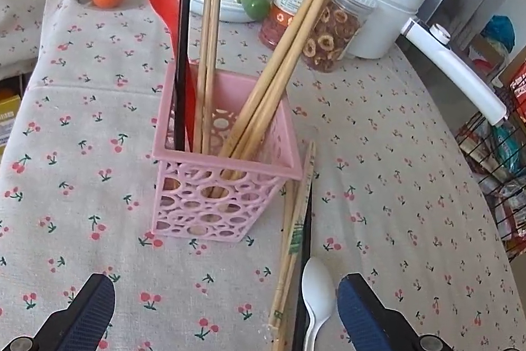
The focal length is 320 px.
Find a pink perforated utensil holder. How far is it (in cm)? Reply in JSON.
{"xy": [183, 212], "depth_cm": 20.4}
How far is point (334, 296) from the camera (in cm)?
23.2
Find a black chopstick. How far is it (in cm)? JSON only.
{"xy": [300, 324], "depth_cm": 22.2}
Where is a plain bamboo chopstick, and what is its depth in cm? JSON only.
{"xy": [212, 33], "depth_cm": 17.4}
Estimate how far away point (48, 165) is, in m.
0.232
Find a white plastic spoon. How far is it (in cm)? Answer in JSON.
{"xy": [318, 288], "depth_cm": 22.8}
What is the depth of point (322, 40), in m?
0.366
